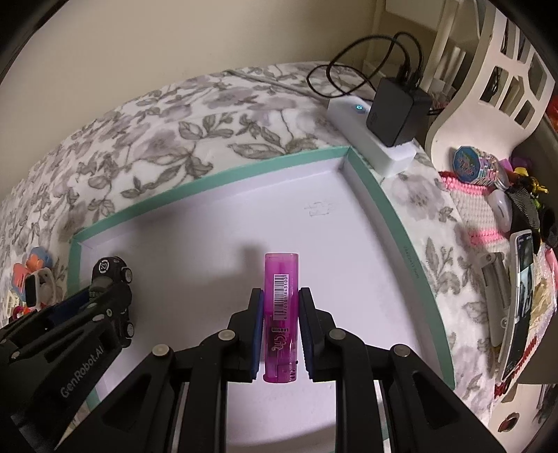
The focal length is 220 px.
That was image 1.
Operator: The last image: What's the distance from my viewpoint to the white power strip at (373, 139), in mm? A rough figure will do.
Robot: 186
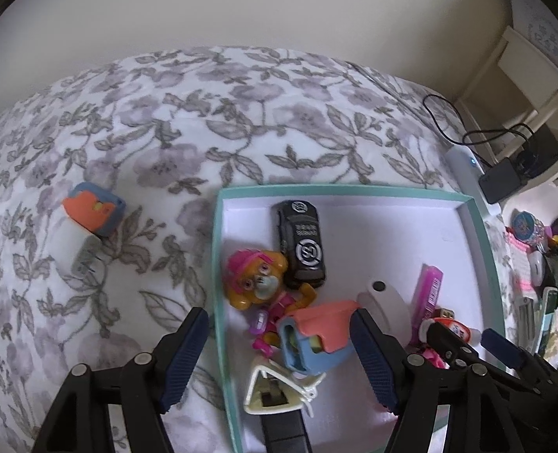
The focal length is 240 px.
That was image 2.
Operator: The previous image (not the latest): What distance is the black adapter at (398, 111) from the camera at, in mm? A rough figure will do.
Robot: 142
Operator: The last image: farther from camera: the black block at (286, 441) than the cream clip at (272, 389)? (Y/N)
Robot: N
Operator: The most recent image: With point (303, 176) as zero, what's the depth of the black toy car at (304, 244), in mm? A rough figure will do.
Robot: -62
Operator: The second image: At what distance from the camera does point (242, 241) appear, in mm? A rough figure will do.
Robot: 195
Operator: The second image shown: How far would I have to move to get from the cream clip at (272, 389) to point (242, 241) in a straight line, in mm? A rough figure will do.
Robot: 116
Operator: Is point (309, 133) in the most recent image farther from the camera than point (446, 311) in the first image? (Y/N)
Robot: Y
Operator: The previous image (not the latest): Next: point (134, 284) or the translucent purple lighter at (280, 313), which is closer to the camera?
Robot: translucent purple lighter at (280, 313)
